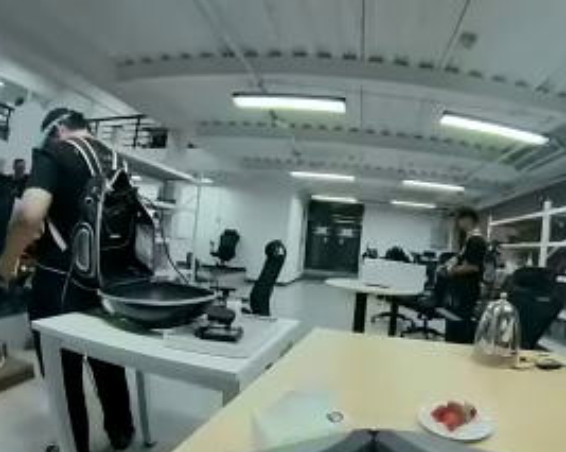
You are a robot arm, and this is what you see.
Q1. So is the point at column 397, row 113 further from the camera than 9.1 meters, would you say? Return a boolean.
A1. False

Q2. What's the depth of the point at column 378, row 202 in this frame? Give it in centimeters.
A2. 544.0 centimeters

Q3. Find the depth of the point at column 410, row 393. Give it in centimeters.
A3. 63.4 centimeters

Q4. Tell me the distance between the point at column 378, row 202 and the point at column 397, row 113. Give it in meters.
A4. 1.930 meters

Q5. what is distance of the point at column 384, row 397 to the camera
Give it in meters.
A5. 0.613 meters

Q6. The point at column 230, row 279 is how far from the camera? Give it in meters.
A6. 5.666 meters

